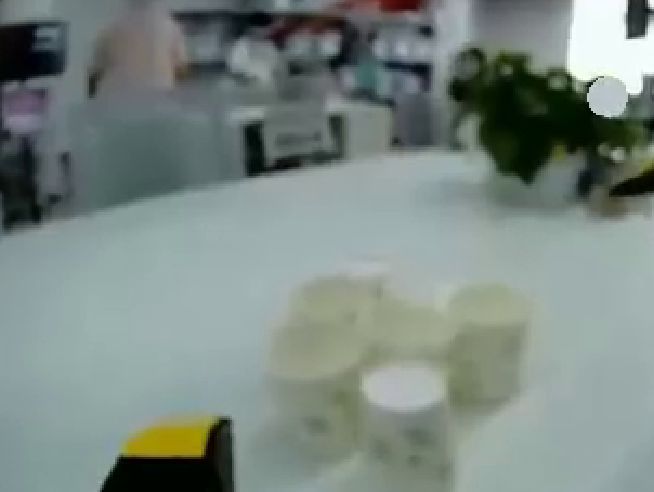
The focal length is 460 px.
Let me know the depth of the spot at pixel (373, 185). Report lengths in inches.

The depth is 42.0 in.

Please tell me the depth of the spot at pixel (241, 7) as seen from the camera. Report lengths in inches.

It's 190.5 in away.

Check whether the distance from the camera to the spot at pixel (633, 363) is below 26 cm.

No

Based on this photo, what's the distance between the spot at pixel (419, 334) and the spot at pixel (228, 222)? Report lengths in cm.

The distance is about 61.5 cm.

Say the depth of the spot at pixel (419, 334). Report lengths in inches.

Approximately 12.3 in.

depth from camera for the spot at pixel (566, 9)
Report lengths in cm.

Somewhere near 476.0 cm.

